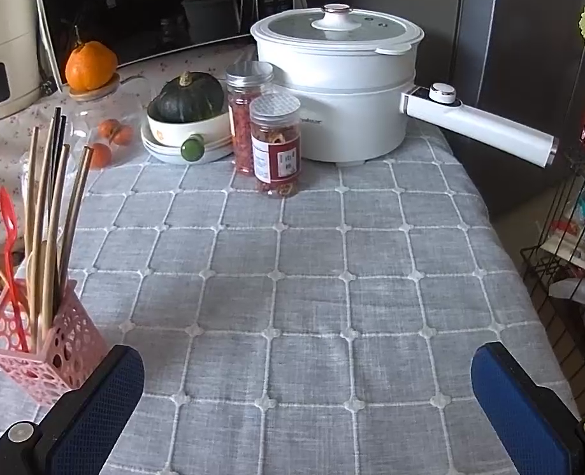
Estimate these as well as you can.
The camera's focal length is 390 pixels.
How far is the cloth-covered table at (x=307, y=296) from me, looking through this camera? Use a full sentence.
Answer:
The image puts the cloth-covered table at (x=307, y=296) at a depth of 378 mm.
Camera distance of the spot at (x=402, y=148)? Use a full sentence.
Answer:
The spot at (x=402, y=148) has a depth from the camera of 558 mm.
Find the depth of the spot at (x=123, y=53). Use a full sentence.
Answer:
The distance between the lens and the spot at (x=123, y=53) is 572 mm.
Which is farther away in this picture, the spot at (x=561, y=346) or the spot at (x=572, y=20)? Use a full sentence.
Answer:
Depth comparison of the spot at (x=561, y=346) and the spot at (x=572, y=20): the farther is the spot at (x=572, y=20).
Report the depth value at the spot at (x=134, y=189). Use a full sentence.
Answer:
In this image, the depth of the spot at (x=134, y=189) is roughly 511 mm.
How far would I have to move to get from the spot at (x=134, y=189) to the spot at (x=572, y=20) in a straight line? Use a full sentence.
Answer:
The estimated distance from the spot at (x=572, y=20) to the spot at (x=134, y=189) is 880 mm.
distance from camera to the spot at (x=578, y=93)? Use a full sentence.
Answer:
Relative to the camera, the spot at (x=578, y=93) sits at a depth of 742 mm.
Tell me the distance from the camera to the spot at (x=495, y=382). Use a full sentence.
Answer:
The camera sees the spot at (x=495, y=382) at a depth of 89 mm.
